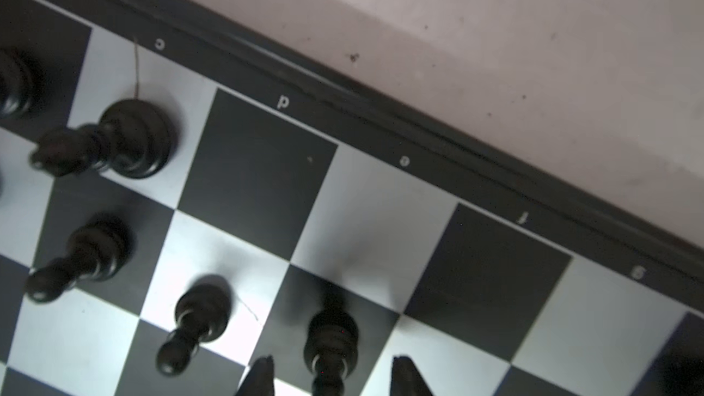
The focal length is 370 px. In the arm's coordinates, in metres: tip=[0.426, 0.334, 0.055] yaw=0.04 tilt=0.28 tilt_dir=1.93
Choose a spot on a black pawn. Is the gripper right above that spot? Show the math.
Black pawn: pixel (202, 309)
Where the gripper would land: (327, 378)
Gap right in the picture ≈ -0.037 m
Gap up in the picture ≈ 0.011 m
Picture right, in the arm's axes = (cos(yaw), sin(yaw)) = (cos(0.04), sin(0.04)) = (0.999, 0.040)
Picture up, in the arm's axes = (-sin(yaw), cos(yaw)) = (-0.040, 0.999)
Move = gap right * picture right + gap up * picture up = -0.037 * (0.999, 0.040) + 0.011 * (-0.040, 0.999) = (-0.037, 0.010) m
New position = tip + move = (0.426, 0.334) + (-0.037, 0.010) = (0.389, 0.344) m
Length of the move = sqrt((-0.037)^2 + 0.010^2) = 0.038 m
Lined up (within 0.02 m)? 0.038 >= 0.02, so no
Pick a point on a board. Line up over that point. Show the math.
Board: pixel (314, 194)
Where the gripper would land: (327, 378)
Gap right in the picture ≈ -0.005 m
Gap up in the picture ≈ 0.041 m
Picture right, in the arm's axes = (cos(yaw), sin(yaw)) = (cos(0.04), sin(0.04)) = (0.999, 0.040)
Picture up, in the arm's axes = (-sin(yaw), cos(yaw)) = (-0.040, 0.999)
Move = gap right * picture right + gap up * picture up = -0.005 * (0.999, 0.040) + 0.041 * (-0.040, 0.999) = (-0.007, 0.041) m
New position = tip + move = (0.426, 0.334) + (-0.007, 0.041) = (0.419, 0.375) m
Length of the move = sqrt((-0.007)^2 + 0.041^2) = 0.042 m
Lined up before the move (within 0.02 m)? 0.042 >= 0.02, so no
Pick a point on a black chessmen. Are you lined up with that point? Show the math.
Black chessmen: pixel (129, 144)
Where the gripper would land: (327, 378)
Gap right in the picture ≈ -0.048 m
Gap up in the picture ≈ 0.056 m
Picture right, in the arm's axes = (cos(yaw), sin(yaw)) = (cos(0.04), sin(0.04)) = (0.999, 0.040)
Picture up, in the arm's axes = (-sin(yaw), cos(yaw)) = (-0.040, 0.999)
Move = gap right * picture right + gap up * picture up = -0.048 * (0.999, 0.040) + 0.056 * (-0.040, 0.999) = (-0.050, 0.054) m
New position = tip + move = (0.426, 0.334) + (-0.050, 0.054) = (0.376, 0.388) m
Length of the move = sqrt((-0.050)^2 + 0.054^2) = 0.074 m
Lined up (within 0.02 m)? 0.074 >= 0.02, so no
